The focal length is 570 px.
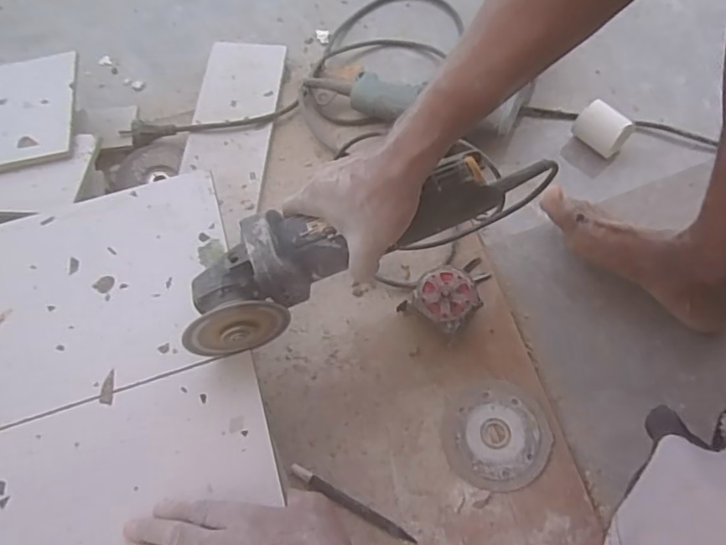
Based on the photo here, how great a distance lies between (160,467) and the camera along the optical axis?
45.9 cm

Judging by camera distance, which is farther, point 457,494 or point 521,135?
point 521,135

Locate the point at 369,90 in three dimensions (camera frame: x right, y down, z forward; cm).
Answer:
(0.8, -22.0, 68.2)

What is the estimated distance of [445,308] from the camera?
0.567 m

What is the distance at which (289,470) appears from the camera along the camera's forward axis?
0.546 m

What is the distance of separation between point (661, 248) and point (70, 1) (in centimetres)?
86.6

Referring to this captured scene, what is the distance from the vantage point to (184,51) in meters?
0.815

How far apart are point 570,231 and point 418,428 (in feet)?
0.837

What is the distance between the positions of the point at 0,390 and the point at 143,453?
143 millimetres

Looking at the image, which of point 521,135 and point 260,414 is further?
point 521,135

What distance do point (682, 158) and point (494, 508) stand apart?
0.465m

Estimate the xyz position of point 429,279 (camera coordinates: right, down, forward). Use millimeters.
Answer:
(69, 7, 583)

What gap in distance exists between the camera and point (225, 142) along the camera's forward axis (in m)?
0.695

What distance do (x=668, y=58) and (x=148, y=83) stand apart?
2.295 feet

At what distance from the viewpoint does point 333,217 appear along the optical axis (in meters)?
0.445

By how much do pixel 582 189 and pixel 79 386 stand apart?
0.585 meters

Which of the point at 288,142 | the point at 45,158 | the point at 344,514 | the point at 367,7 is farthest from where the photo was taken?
the point at 367,7

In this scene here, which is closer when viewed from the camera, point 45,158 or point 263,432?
point 263,432

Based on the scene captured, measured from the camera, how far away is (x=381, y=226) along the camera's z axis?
16.80 inches

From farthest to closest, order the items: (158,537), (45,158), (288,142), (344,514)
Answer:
(288,142)
(45,158)
(344,514)
(158,537)

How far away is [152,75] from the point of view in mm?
785

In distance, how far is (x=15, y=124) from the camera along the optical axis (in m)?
0.627

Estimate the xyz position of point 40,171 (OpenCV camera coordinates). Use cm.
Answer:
(-34.4, -10.8, 60.3)
